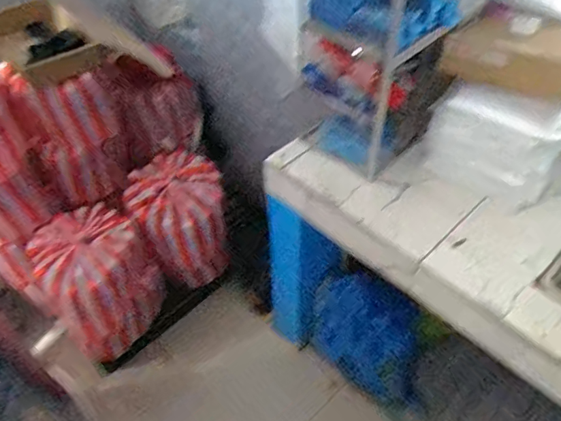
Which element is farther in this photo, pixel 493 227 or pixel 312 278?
pixel 312 278

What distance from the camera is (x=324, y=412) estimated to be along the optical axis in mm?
1628

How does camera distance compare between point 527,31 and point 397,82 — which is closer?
point 527,31

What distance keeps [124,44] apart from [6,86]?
2.229 ft

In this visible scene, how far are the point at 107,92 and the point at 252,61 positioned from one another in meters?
0.45

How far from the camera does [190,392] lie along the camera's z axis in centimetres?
166.9

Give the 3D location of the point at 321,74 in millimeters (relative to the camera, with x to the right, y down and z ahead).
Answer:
(91, -301, 1082)

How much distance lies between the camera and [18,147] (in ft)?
4.47

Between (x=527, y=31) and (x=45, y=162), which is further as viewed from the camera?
(x=45, y=162)

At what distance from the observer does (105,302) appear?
153.4cm

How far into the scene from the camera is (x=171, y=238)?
4.927 ft

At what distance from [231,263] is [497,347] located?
101.0 centimetres

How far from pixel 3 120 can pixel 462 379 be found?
152.4cm

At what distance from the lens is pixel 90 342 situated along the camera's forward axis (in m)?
1.60

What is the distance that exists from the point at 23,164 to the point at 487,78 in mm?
1241

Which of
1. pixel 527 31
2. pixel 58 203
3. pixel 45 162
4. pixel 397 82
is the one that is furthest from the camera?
pixel 58 203

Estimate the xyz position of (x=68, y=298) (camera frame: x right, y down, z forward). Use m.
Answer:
(-0.626, 0.260, 1.440)

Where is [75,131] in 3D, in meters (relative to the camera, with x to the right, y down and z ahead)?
(-0.600, -0.231, 1.430)

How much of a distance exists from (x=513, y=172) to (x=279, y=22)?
0.77 m

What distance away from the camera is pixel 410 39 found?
3.087ft

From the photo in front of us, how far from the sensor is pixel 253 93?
1562mm

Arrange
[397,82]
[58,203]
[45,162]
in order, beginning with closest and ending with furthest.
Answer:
[397,82] → [45,162] → [58,203]

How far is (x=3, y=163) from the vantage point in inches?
53.65
